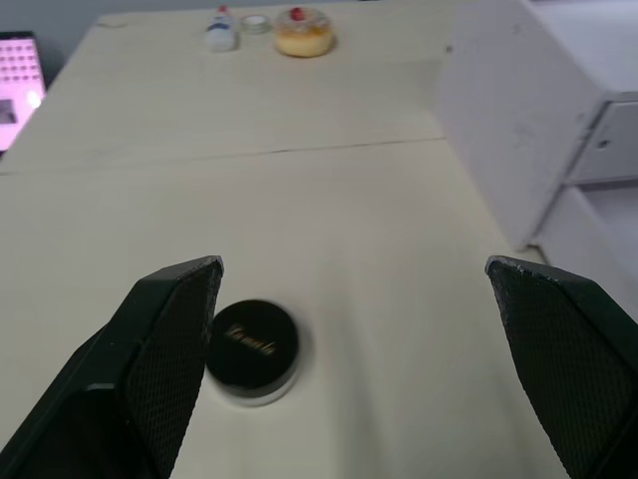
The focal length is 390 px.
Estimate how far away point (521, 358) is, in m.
0.085
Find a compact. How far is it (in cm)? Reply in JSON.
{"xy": [253, 353], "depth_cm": 21.1}
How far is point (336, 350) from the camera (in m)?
0.234
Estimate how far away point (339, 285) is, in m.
0.267
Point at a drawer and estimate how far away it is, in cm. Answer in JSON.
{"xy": [608, 157], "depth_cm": 21.8}
